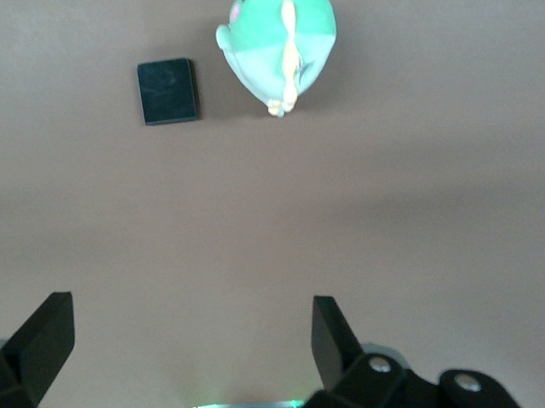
Query: Between the phone near (167, 92) and the dinosaur near (282, 29), what's closest to the camera?
Result: the dinosaur
Query: I'm about to grab the phone near (167, 92). How wide is it?
Result: approx. 3.1 in
